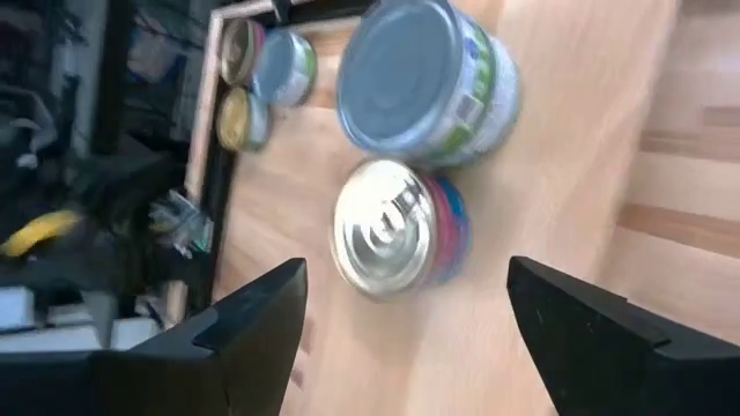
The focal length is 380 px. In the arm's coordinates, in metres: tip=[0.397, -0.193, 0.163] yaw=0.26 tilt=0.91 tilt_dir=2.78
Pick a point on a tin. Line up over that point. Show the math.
Tin: at (401, 224)
Going straight down, the gripper lands at: (566, 265)
Gap right in the picture ≈ -0.072 m
Gap up in the picture ≈ 0.022 m
Picture right, in the arm's axes = (cos(yaw), sin(yaw)) = (cos(0.26), sin(0.26)) = (0.966, 0.257)
Picture up, in the arm's axes = (-sin(yaw), cos(yaw)) = (-0.257, 0.966)
Move = gap right × picture right + gap up × picture up = -0.072 × (0.966, 0.257) + 0.022 × (-0.257, 0.966) = (-0.075, 0.003) m
New position = tip + move = (0.397, -0.193) + (-0.075, 0.003) = (0.322, -0.190) m
Distance to move = √((-0.075)² + 0.003²) = 0.075 m
Lined up before the move (within 0.02 m)? 0.075 ≥ 0.02, so no
